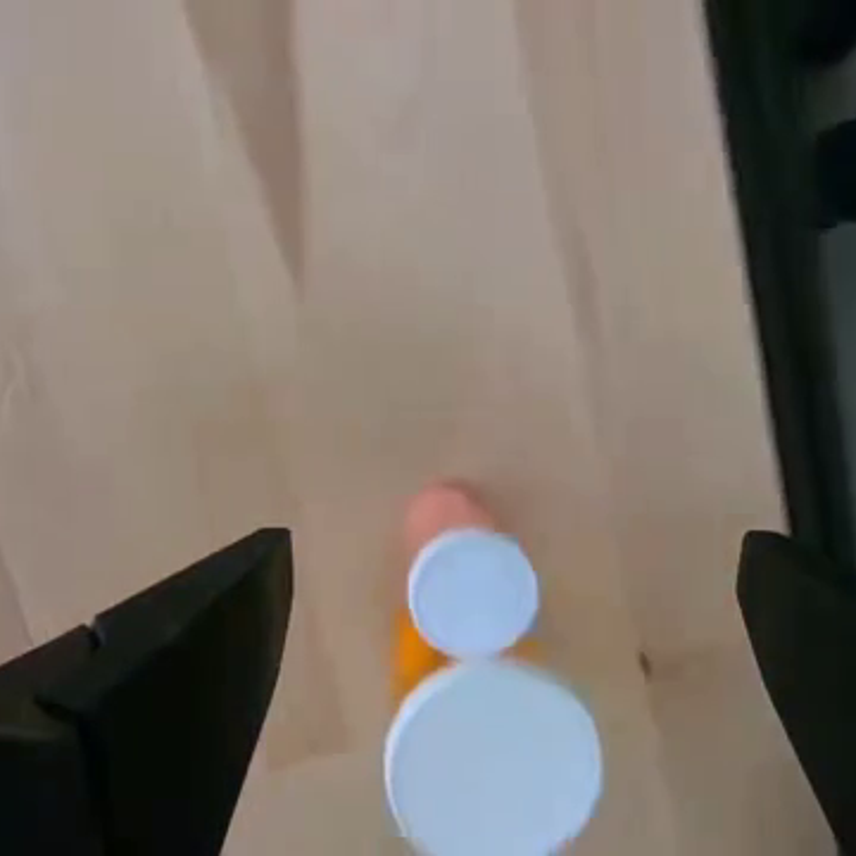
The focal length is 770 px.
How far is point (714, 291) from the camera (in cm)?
22.7
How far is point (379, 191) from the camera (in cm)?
20.9
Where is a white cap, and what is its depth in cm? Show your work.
Location: (491, 750)
Edge pixels: (386, 757), (600, 757)
Size in pixels = 600 - 386 = 214 px
Actual size ≈ 4.8 cm
Depth = focal length * actual size / size in pixels = 770 * 4.8 / 214 = 17.3 cm
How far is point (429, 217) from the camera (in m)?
0.212
